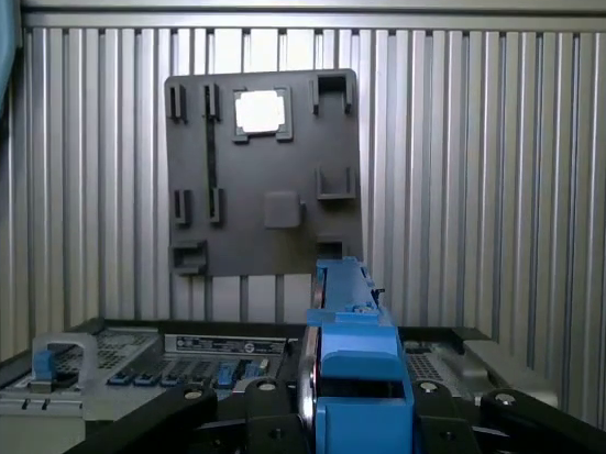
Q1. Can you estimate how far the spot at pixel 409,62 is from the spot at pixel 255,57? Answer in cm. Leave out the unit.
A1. 16.6

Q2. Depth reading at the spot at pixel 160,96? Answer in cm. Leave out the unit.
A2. 47.1

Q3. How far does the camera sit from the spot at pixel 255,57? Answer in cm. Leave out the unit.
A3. 46.8

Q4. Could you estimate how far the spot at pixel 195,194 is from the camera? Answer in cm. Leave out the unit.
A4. 46.5

